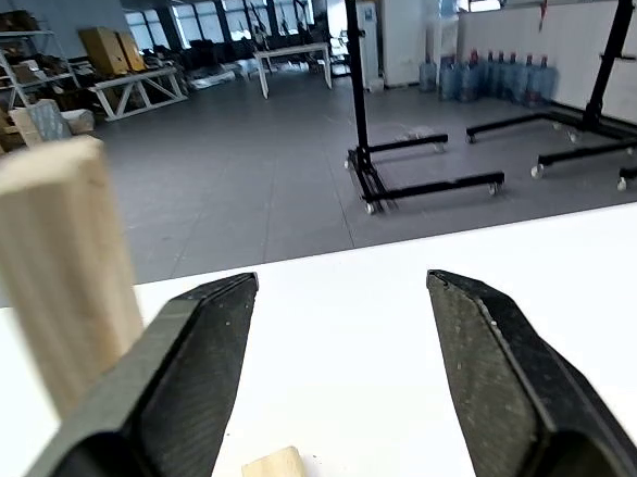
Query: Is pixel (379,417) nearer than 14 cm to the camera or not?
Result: no
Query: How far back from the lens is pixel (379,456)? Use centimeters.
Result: 21.9 cm
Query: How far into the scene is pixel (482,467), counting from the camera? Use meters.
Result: 0.065 m
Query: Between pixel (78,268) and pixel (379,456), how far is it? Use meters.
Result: 0.223 m
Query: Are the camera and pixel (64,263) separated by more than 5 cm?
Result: yes
